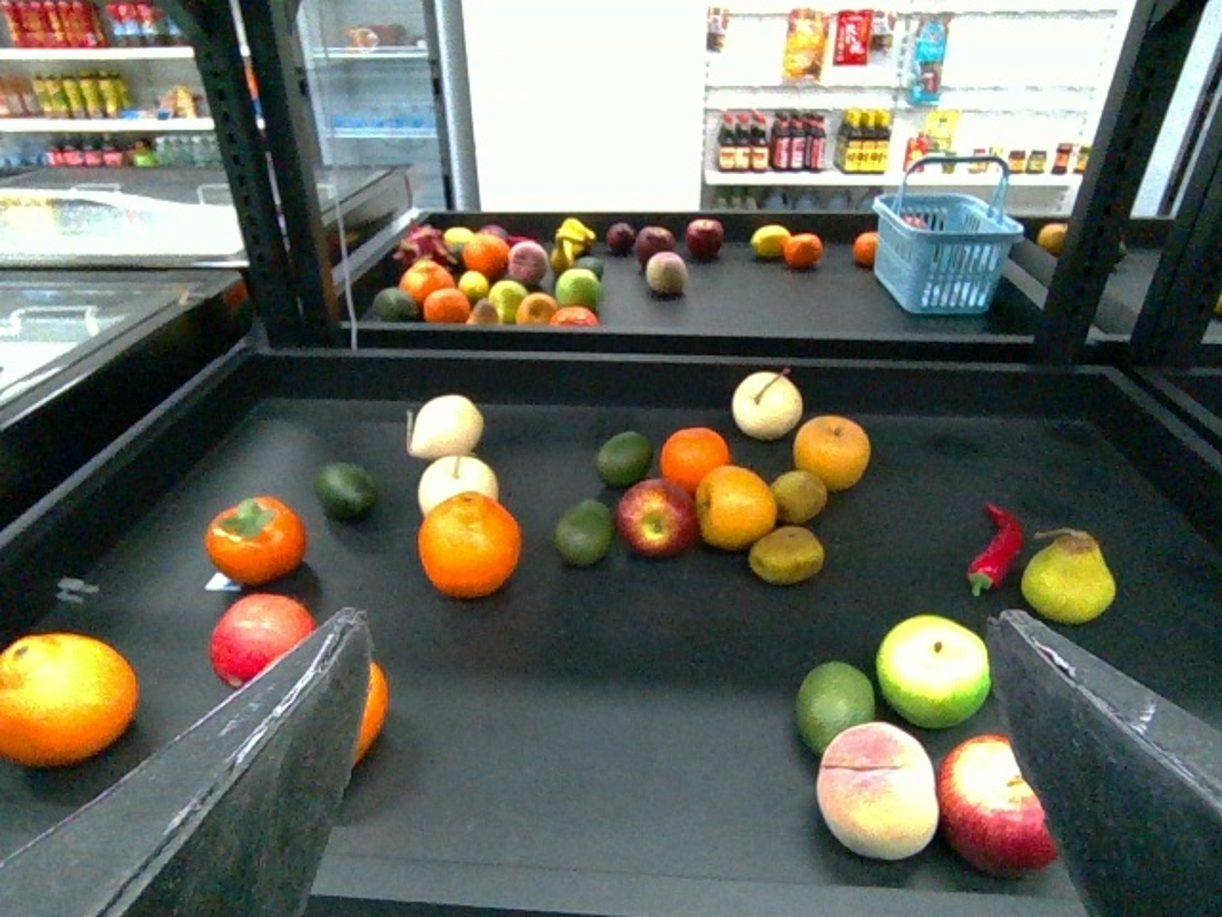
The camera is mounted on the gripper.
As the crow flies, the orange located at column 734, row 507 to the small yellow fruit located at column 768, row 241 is 1.08 meters.
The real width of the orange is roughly 0.08 meters.
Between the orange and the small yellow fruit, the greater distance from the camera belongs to the small yellow fruit.
